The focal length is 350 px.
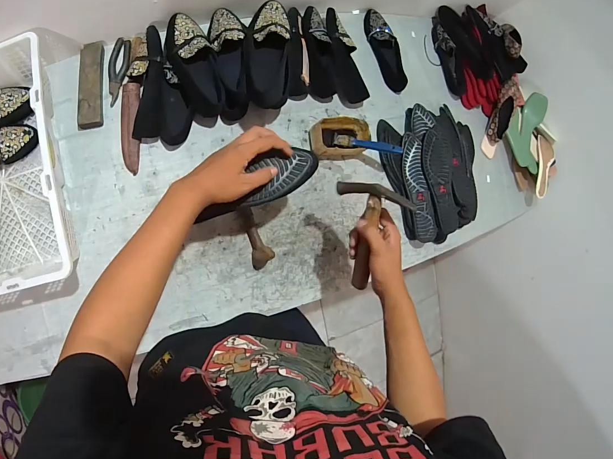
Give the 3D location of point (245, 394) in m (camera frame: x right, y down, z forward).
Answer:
(-0.056, 0.172, 0.327)

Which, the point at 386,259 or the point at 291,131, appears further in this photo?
the point at 291,131

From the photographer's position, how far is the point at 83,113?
55.6 centimetres

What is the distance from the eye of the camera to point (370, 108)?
82.0cm

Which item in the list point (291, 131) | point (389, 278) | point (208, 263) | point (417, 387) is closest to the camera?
point (417, 387)

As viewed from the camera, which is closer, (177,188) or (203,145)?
(177,188)

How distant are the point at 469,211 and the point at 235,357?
75.9 centimetres

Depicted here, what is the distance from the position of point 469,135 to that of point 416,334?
711 mm

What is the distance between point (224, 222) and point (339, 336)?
1080 mm

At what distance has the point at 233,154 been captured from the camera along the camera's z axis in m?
0.47

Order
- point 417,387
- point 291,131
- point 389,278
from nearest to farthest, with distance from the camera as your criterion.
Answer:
point 417,387 < point 389,278 < point 291,131

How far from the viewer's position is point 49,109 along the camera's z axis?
1.784ft

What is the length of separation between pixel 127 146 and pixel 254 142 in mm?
304

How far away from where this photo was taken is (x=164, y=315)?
0.64 metres

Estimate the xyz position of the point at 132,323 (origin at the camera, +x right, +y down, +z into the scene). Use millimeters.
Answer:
(-194, 109, 346)

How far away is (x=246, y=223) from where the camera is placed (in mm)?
691

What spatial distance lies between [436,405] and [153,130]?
0.70m

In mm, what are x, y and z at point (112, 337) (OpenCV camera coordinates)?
(-207, 120, 318)

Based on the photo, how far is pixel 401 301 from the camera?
50.5 centimetres

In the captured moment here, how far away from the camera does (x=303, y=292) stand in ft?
2.43

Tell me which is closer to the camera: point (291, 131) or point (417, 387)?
point (417, 387)

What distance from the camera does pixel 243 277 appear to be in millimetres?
696

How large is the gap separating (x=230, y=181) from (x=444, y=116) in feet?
2.19
